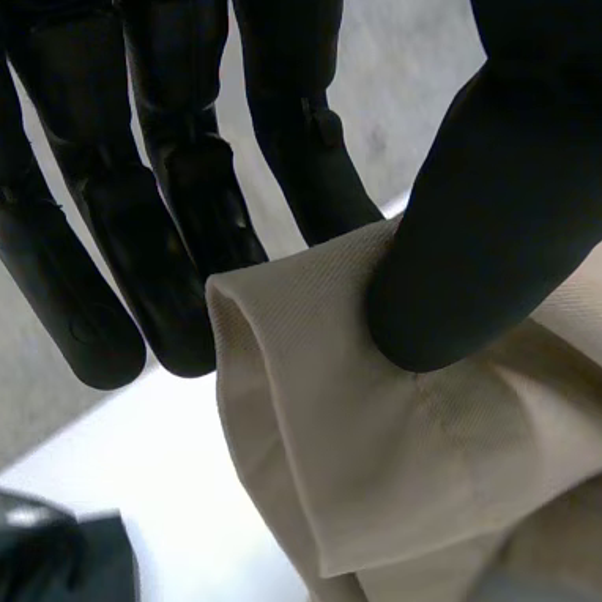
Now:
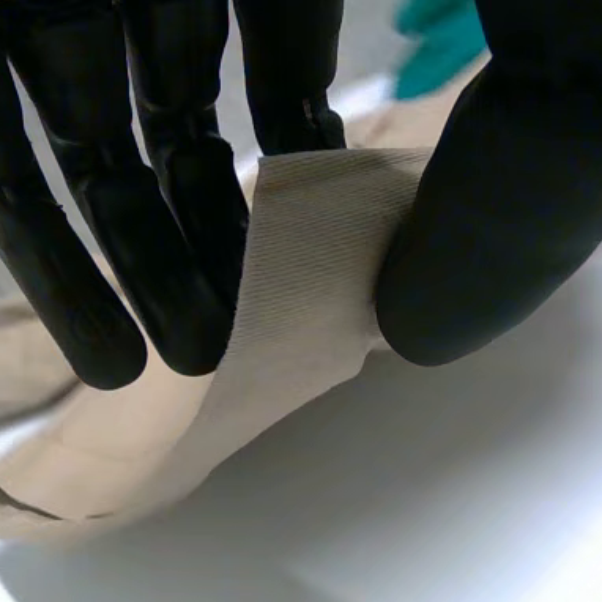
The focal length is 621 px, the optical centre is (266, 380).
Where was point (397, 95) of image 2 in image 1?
out of view
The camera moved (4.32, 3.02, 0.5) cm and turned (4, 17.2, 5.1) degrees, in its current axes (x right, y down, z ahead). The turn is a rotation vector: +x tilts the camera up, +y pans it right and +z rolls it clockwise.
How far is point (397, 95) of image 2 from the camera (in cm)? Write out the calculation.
In image 1: out of view, so can't triangulate
Estimated depth ≈ 66.4 cm
